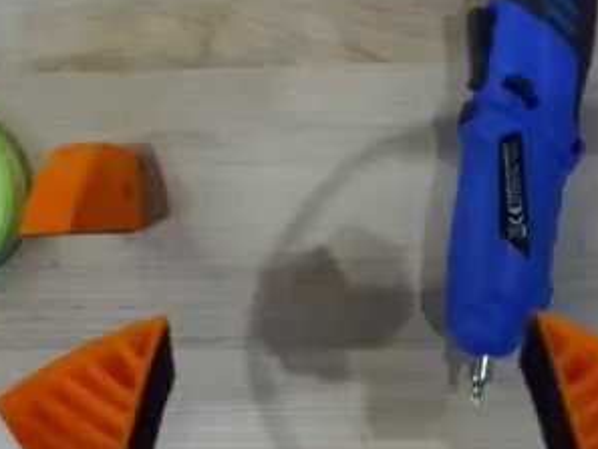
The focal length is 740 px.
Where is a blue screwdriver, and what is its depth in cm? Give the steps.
Position in the image: (532, 31)
Edges: (459, 169), (567, 179)
Span in pixels = sqrt((567 - 459)**2 + (179 - 169)**2) = 108 px
Actual span ~ 4.7 cm
Depth = focal length * actual span / span in pixels = 740 * 4.7 / 108 = 32.2 cm
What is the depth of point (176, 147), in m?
0.361
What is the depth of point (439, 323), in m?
0.362
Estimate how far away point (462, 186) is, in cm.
32.3
